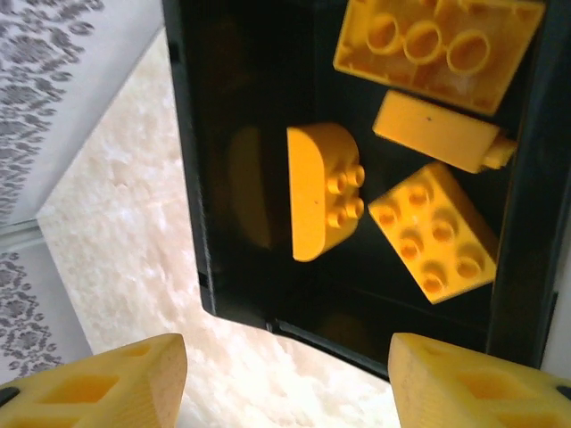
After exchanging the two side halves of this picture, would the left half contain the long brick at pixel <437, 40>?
yes

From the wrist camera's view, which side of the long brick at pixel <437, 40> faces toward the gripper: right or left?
left

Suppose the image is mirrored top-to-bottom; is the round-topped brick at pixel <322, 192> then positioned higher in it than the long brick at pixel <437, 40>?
yes

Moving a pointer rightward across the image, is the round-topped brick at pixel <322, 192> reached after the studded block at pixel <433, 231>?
no

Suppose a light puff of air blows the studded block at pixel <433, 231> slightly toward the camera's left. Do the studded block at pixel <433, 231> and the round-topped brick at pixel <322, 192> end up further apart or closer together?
closer together

